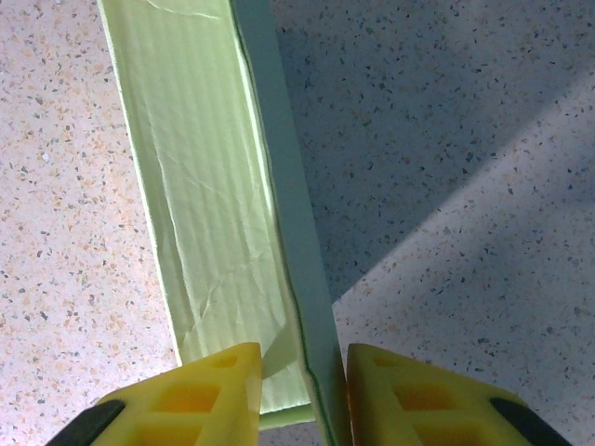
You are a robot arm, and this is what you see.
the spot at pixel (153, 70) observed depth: 3.6 inches
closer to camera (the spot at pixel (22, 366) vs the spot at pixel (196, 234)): the spot at pixel (196, 234)
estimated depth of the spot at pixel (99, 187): 7.6 inches
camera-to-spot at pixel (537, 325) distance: 7.6 inches
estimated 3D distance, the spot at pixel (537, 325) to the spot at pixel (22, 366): 11.1 inches
